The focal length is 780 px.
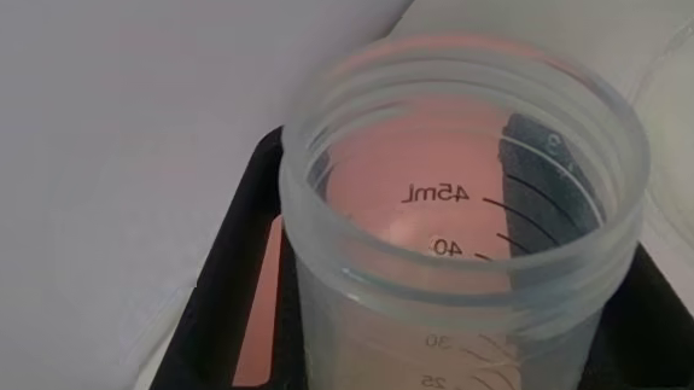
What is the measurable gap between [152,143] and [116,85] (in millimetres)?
37

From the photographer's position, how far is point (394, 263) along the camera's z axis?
0.248 feet

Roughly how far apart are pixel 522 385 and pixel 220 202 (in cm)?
32.8

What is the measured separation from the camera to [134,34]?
313mm

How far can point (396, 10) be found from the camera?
1.306 ft

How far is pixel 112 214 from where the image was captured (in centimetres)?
35.7

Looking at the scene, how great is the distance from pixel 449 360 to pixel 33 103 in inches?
10.48

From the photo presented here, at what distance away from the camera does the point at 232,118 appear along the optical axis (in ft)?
1.215

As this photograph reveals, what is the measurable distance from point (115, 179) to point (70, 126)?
0.037 meters

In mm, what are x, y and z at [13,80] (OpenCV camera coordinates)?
(-126, -44, 293)

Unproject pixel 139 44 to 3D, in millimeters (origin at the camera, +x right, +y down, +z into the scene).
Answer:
(-85, -62, 317)

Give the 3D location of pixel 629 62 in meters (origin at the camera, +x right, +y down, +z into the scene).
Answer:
(0.119, -0.056, 0.328)

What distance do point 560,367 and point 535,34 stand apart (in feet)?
0.976

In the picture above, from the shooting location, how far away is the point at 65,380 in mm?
399

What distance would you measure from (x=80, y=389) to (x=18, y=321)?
6.9 centimetres

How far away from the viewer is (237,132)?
1.238 feet

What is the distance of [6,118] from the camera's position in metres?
0.299

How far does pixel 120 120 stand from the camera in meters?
0.332
